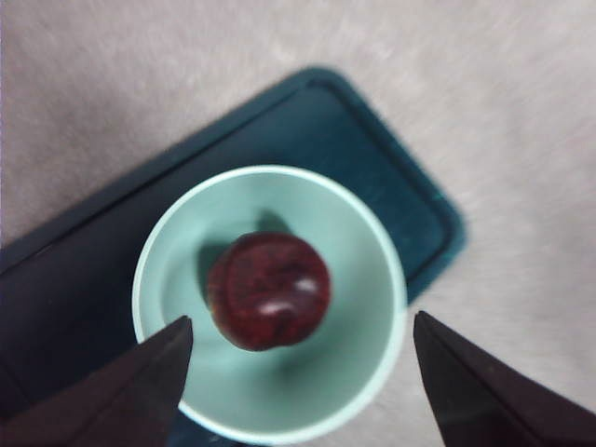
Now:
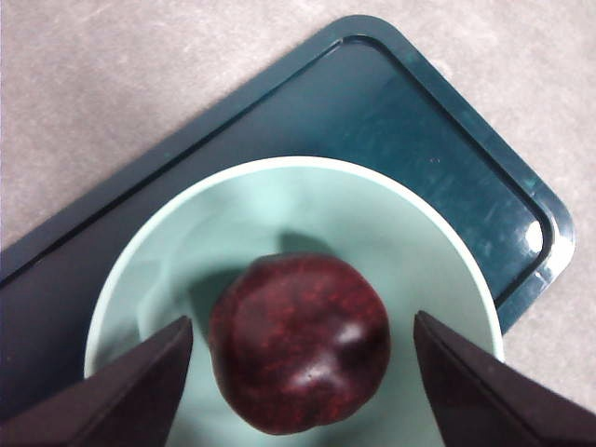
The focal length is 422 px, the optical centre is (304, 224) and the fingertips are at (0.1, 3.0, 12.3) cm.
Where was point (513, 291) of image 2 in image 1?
[422, 271]
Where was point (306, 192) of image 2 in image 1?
[279, 190]
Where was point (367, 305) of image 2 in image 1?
[317, 265]
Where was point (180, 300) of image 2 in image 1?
[185, 262]
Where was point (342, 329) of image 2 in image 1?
[300, 277]
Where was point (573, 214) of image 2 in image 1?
[469, 220]
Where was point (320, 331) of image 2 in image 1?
[286, 277]
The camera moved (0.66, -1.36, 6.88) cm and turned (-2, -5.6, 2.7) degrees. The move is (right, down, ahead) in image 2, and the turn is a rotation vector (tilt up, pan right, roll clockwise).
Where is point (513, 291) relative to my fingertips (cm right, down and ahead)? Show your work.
Same point in image 1: (422, 271)
Lens distortion: small
Corrected for the turn = (422, 271) rotated by (2, 5.6, -2.7) degrees = (469, 251)
Parallax in x = 469 - 513 = -44 px
Pixels from centre = 469 - 304 = 165 px
Depth = (focal length · move right - pixels from centre · move ahead) / parallax = (422 · 0.66 - 165 · 6.88) / (-44) = (278.52 - 1135.2) / (-44) = -856.68 / (-44) = 19.5 cm
Right of the camera = (x - centre x) · depth / focal length = (513 - 304) · 19.5 / 422 = 9.7 cm
Down from the camera = (y - centre y) · depth / focal length = (291 - 224) · 19.5 / 422 = 3.1 cm
Offset = (right, down, depth) - fingertips = (9.7, 3.1, 19.5) - (0.1, 3.0, 12.3) = (9.6, 0.1, 7.2) cm
If I closed now, would that point be between the fingertips? no
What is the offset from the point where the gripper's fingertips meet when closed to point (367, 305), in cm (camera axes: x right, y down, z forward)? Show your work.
Same point in image 1: (317, 265)
Lens distortion: small
Corrected for the turn = (317, 265) rotated by (2, 5.6, -2.7) degrees = (360, 249)
Parallax in y = 249 - 305 = -56 px
Pixels from centre = 249 - 224 = 25 px
Depth = (focal length · move down - pixels from centre · move ahead) / parallax = (422 · (-1.36) - 25 · 6.88) / (-56) = (-573.92 - 172) / (-56) = -745.92 / (-56) = 13.3 cm
Right of the camera = (x - centre x) · depth / focal length = (367 - 304) · 13.3 / 422 = 2.0 cm
Down from the camera = (y - centre y) · depth / focal length = (305 - 224) · 13.3 / 422 = 2.6 cm
Offset = (right, down, depth) - fingertips = (2.0, 2.6, 13.3) - (0.1, 3.0, 12.3) = (1.9, -0.4, 1.0) cm
If I closed now, would that point be between the fingertips? maybe
